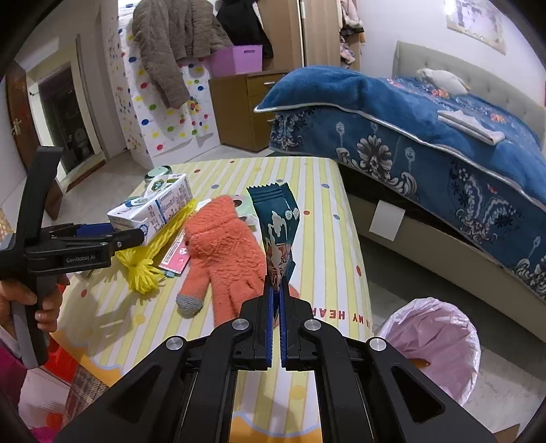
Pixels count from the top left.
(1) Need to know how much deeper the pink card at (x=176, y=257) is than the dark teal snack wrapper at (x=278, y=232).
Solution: around 150 millimeters
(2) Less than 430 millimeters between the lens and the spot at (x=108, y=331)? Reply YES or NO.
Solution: YES
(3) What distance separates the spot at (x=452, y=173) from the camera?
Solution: around 313 millimeters
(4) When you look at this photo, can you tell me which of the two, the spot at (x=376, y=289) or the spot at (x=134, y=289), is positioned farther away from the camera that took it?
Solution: the spot at (x=376, y=289)
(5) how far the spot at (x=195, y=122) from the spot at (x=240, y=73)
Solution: around 515 millimeters
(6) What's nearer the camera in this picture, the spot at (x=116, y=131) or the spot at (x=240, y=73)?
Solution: the spot at (x=240, y=73)
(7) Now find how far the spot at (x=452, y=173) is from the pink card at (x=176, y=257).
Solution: around 525 millimeters
